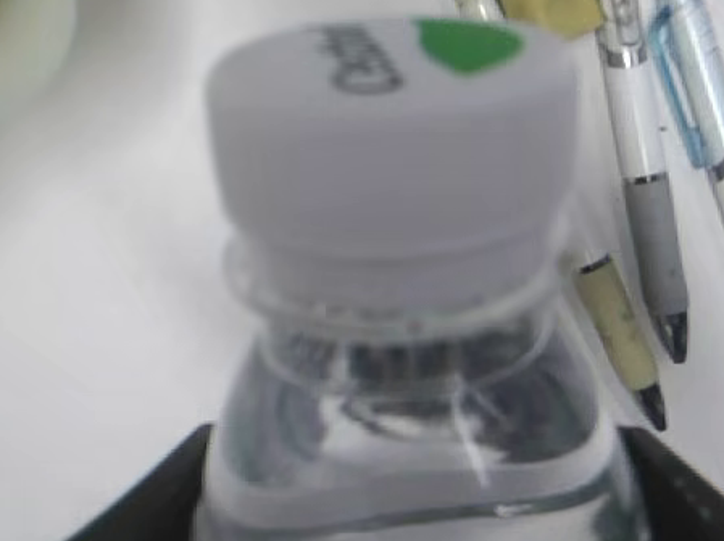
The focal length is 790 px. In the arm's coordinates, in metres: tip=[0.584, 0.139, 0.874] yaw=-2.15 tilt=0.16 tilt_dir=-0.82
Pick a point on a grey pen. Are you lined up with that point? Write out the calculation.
Grey pen: at (684, 44)
Where the gripper would land: (401, 327)
Error right in the image: about 0.071 m
Error up in the image: about 0.074 m
Image right, in the arm's axes = (cos(yaw), sin(yaw)) = (cos(-2.15), sin(-2.15)) = (-0.547, -0.837)
Image up, in the arm's axes = (-sin(yaw), cos(yaw)) = (0.837, -0.547)
Move = error right * image right + error up * image up = 0.071 * (-0.547, -0.837) + 0.074 * (0.837, -0.547) = (0.023, -0.100) m
New position = tip + move = (0.584, 0.139) + (0.023, -0.100) = (0.607, 0.039) m
Distance to move = sqrt(0.023^2 + (-0.100)^2) = 0.103 m
Lined up (within 0.02 m)? 0.103 >= 0.02, so no
